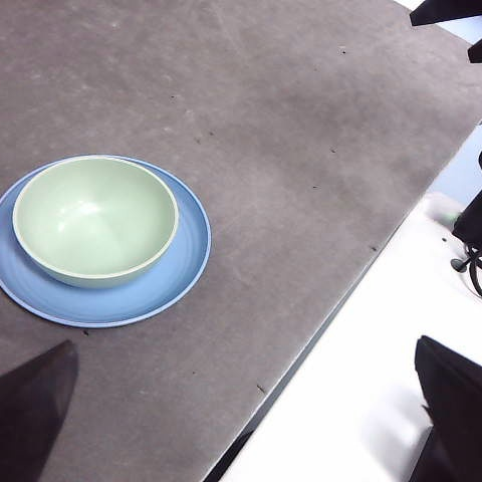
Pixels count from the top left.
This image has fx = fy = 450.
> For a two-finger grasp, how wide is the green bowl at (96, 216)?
About 14.0 cm, judging by the image.
